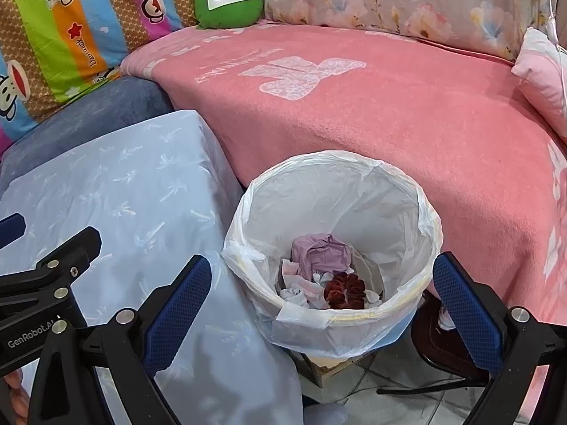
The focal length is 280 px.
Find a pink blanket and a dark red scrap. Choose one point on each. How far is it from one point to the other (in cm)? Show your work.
Pink blanket: pixel (410, 133), depth ~ 40.4 cm
Dark red scrap: pixel (345, 291), depth ~ 41.5 cm
Difference across the image ~ 26.7 cm
Depth difference = 41.5 - 40.4 = 1.1 cm
Straight-line distance = sqrt(difference across the image**2 + depth difference**2) = sqrt(26.7**2 + 1.1**2) = 26.7 cm
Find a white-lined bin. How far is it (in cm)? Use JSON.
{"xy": [410, 195], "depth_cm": 35.3}
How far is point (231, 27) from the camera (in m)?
1.10
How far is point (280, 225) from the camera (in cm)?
42.4
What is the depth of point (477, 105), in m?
0.47
